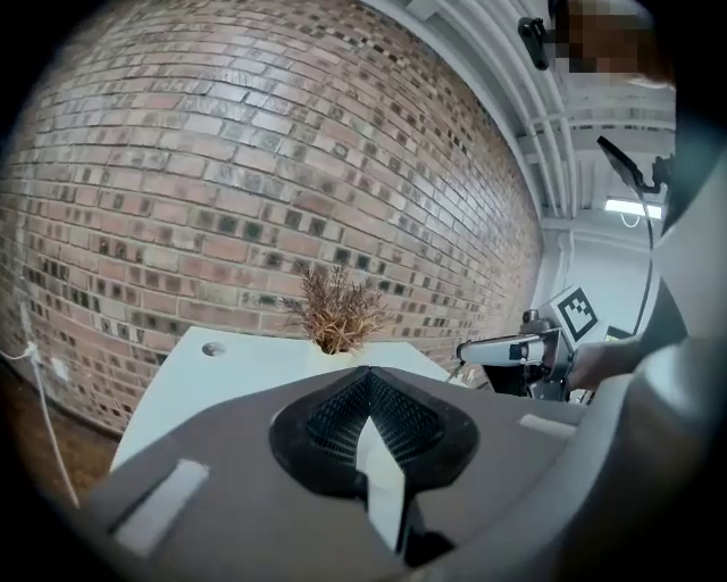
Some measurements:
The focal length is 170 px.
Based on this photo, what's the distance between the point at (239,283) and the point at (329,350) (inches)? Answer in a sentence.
In the real scene, the point at (239,283) and the point at (329,350) are separated by 11.7 inches, point to point.
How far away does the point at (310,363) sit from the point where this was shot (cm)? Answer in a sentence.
Looking through the camera, the point at (310,363) is about 36.0 centimetres away.
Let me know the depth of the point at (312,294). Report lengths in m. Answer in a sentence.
In camera coordinates, the point at (312,294) has a depth of 0.325 metres.
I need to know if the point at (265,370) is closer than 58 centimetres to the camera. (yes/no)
yes
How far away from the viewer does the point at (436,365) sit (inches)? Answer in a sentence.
The point at (436,365) lies at roughly 23.8 inches from the camera.
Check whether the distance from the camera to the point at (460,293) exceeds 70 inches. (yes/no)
no
